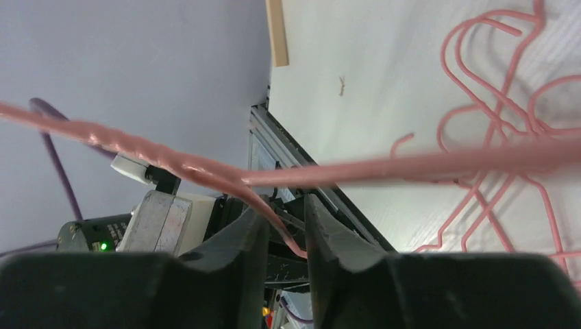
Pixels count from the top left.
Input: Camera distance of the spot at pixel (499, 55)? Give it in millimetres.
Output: 253 mm
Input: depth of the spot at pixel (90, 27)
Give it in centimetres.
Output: 47.9 cm
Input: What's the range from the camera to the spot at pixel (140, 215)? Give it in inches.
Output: 5.9 in
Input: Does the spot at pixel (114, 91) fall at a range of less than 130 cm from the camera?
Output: Yep
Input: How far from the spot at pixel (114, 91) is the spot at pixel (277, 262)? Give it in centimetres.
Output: 52.7 cm
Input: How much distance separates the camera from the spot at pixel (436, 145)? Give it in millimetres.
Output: 330 mm
